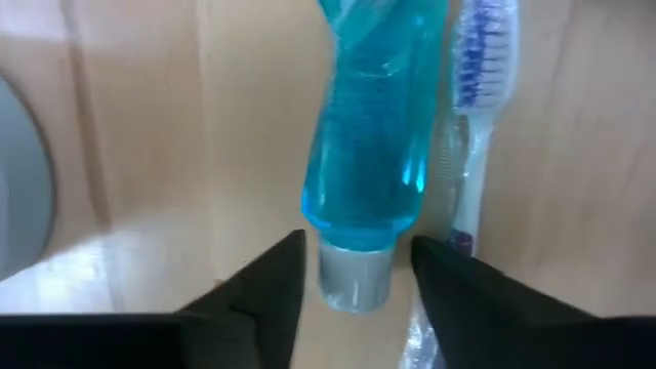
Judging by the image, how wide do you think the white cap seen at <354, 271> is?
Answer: 1.9 centimeters
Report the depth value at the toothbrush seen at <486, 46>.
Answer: 7.6 centimeters
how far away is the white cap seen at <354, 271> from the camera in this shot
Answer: 8.5 centimeters
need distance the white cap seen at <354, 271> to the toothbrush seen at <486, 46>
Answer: 6.2 centimeters
